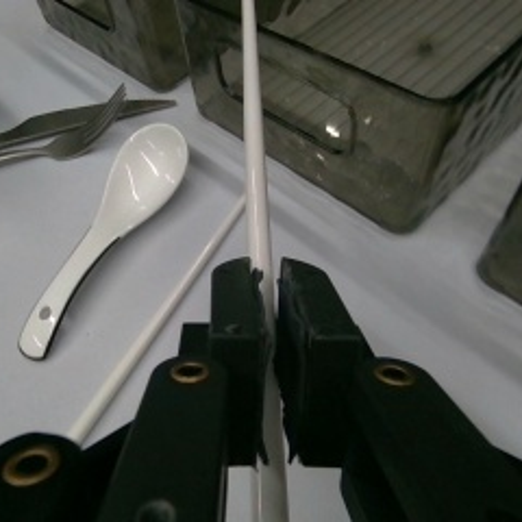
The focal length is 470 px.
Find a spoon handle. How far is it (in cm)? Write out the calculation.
Position in the image: (42, 322)
Endpoints: (24, 355), (101, 231)
Size in pixels = √((101 - 24)² + (355 - 231)²) = 146 px
True size ≈ 6.7 cm
Depth = focal length · true size / size in pixels = 470 · 6.7 / 146 = 21.6 cm
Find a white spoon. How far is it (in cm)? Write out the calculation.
Position in the image: (151, 159)
Endpoints: (26, 352), (175, 128)
Size in pixels = √((175 - 26)² + (352 - 128)²) = 269 px
True size ≈ 13.3 cm
Depth = focal length · true size / size in pixels = 470 · 13.3 / 269 = 23.2 cm
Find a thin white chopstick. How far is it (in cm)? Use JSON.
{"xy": [155, 327], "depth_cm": 21.2}
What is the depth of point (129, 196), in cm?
24.9
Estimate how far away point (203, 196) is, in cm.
25.1
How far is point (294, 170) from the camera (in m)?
0.25
